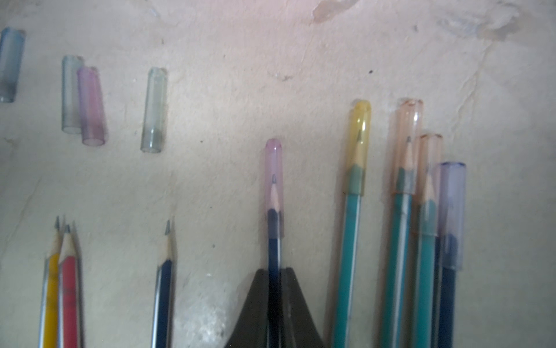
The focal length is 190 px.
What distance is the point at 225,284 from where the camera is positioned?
101mm

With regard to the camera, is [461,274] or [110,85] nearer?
[461,274]

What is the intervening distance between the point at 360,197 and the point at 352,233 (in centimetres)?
1.8

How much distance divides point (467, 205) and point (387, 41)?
98 millimetres

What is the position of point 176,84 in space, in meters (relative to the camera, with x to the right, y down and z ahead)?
(-0.061, -0.051, 0.123)

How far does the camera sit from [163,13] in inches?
5.25

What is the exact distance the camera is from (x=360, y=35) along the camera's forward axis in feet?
0.401

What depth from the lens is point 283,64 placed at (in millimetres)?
121

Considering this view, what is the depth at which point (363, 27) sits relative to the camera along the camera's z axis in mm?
123

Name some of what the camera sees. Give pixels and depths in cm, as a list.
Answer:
- translucent pink cap [274, 175]: 10.7 cm
- violet cap [451, 211]: 9.6 cm
- red pencil [69, 295]: 10.2 cm
- dark pencil [448, 301]: 9.0 cm
- bare dark-blue pencil [164, 286]: 9.9 cm
- yellow cap [360, 135]: 11.0 cm

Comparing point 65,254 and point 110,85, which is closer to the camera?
point 65,254

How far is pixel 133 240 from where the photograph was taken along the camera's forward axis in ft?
0.355

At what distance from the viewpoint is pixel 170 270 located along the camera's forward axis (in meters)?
0.101

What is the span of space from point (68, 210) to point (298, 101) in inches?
5.80

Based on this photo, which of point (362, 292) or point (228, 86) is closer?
point (362, 292)

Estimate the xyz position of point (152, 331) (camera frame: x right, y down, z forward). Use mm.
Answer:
(-60, 73, 97)

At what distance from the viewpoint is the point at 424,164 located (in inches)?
3.92

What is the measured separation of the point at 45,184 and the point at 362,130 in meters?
0.190
